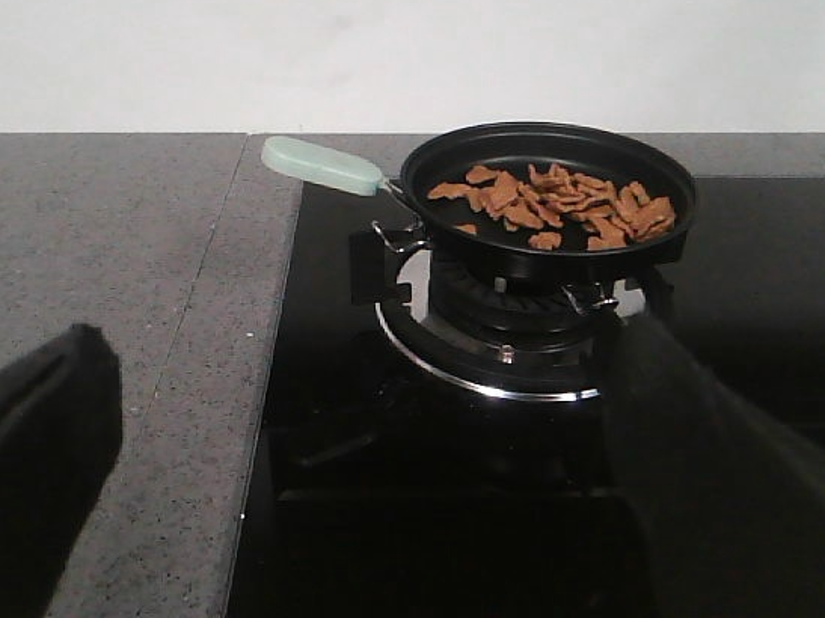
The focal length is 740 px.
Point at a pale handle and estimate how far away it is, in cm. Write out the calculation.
Pixel: (299, 159)
Opposite edges: (262, 149), (381, 182)
Apparent size = √((381 - 262)² + (182 - 149)²) = 123 px
True size ≈ 6.4 cm
Distance = focal length · true size / apparent size = 740 · 6.4 / 123 = 38.5 cm
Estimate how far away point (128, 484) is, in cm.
35.0
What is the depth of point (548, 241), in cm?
39.5
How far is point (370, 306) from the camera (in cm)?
45.9
